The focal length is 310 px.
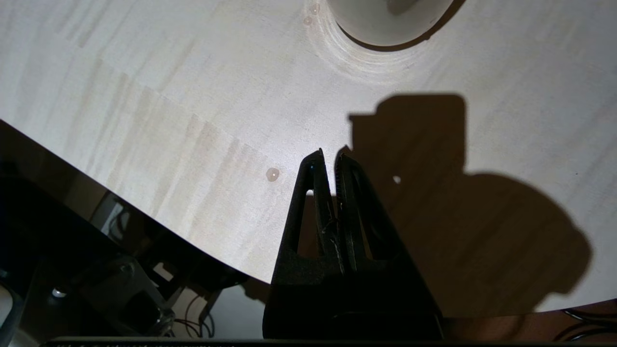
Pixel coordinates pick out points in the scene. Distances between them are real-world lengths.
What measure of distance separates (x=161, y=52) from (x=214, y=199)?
0.101 meters

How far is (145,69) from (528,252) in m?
0.258

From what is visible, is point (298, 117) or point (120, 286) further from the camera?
point (120, 286)

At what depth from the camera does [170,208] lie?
0.690ft

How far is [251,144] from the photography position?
19.6 cm

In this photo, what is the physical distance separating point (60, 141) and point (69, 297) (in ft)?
0.393

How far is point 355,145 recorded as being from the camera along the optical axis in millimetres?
185

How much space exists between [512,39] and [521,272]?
127 millimetres

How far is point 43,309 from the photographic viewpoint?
0.733 feet

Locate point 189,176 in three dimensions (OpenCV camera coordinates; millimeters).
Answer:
(-78, 1, 206)

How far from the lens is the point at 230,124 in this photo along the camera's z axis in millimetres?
198

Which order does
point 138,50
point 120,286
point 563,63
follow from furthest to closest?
point 120,286
point 138,50
point 563,63

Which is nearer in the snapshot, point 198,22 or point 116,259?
point 198,22

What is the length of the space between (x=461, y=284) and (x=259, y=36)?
189mm

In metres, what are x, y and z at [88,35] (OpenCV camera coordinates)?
(-0.148, -0.095, 0.212)

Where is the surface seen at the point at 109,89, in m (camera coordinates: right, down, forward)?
(-0.135, -0.059, 0.213)

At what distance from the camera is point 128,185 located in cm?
21.5

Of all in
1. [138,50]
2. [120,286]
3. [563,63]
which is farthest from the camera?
[120,286]

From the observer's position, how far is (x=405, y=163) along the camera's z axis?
0.182 meters

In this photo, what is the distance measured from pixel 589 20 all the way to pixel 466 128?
0.081m

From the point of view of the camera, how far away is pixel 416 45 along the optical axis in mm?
175

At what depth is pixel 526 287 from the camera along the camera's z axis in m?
0.172

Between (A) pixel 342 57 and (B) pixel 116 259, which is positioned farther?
(B) pixel 116 259
